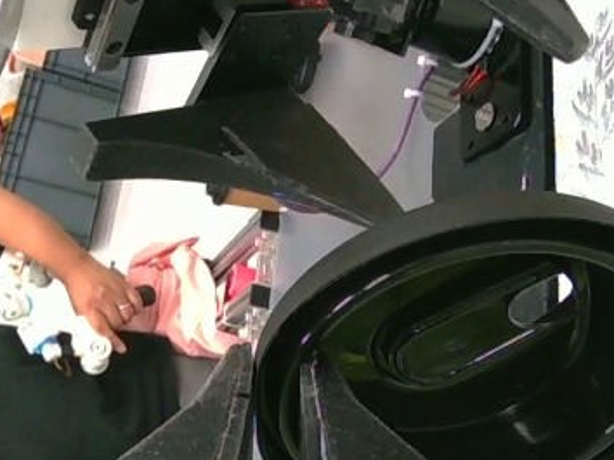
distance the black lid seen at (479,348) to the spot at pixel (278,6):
145 millimetres
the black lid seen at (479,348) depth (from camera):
156 millimetres
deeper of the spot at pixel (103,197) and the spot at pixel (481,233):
the spot at pixel (103,197)
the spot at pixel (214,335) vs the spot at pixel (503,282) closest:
the spot at pixel (503,282)
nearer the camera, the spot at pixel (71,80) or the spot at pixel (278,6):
the spot at pixel (278,6)
